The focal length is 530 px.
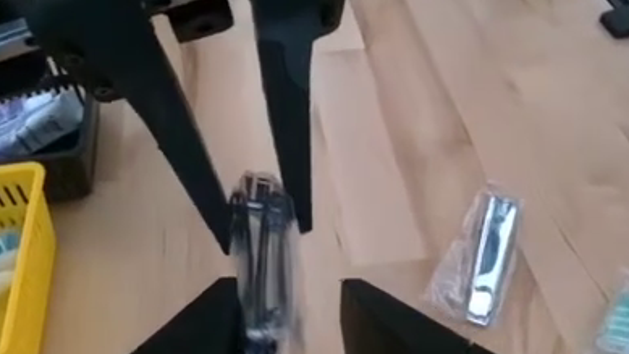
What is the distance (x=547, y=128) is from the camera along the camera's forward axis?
0.36 metres

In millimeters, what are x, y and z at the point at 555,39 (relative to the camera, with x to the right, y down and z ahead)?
(174, -100, 417)

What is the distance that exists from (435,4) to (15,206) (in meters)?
0.35

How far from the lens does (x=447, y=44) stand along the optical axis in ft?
1.36

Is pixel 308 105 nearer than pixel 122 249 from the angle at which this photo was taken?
Yes

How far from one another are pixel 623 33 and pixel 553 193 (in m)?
0.17

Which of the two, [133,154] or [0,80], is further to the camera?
[133,154]

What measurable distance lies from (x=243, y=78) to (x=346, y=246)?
16.3 cm

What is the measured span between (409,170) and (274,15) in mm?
208

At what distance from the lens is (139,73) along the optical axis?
0.13 metres

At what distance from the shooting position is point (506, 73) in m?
0.39

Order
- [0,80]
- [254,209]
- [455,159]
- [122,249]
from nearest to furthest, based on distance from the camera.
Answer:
[254,209], [0,80], [122,249], [455,159]

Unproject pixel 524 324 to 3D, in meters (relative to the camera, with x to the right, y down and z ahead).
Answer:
(0.102, 0.073, 0.267)

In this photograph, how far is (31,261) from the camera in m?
0.24

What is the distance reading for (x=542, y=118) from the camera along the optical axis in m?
0.36

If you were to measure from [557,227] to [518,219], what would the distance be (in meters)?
0.02

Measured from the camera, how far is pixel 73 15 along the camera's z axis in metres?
0.13

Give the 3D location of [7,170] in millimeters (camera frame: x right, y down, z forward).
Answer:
(-162, -4, 257)

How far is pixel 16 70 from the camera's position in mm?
168

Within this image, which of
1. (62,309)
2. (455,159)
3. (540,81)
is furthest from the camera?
(540,81)

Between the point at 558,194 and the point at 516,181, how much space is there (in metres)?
0.02

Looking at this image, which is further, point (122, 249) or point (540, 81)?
point (540, 81)

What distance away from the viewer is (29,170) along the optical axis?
0.847 ft
